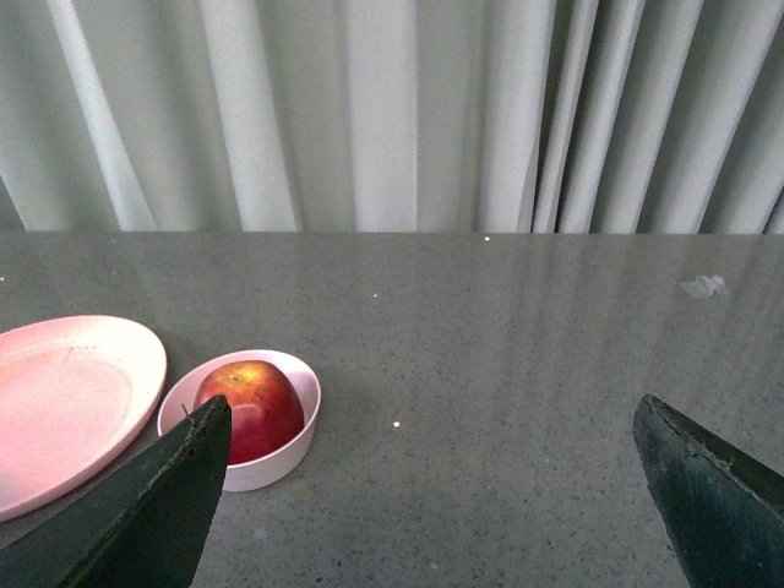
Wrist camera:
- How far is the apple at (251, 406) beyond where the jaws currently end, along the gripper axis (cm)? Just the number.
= 18.0
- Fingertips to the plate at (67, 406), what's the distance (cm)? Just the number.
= 44.2
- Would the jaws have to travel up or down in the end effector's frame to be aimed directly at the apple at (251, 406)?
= down
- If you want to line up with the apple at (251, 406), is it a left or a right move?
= left
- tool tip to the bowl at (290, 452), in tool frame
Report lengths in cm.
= left 8.0, then down 19.6, then forward 16.8
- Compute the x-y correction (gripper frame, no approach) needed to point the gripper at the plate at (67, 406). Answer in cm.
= left 29.4, then down 22.3
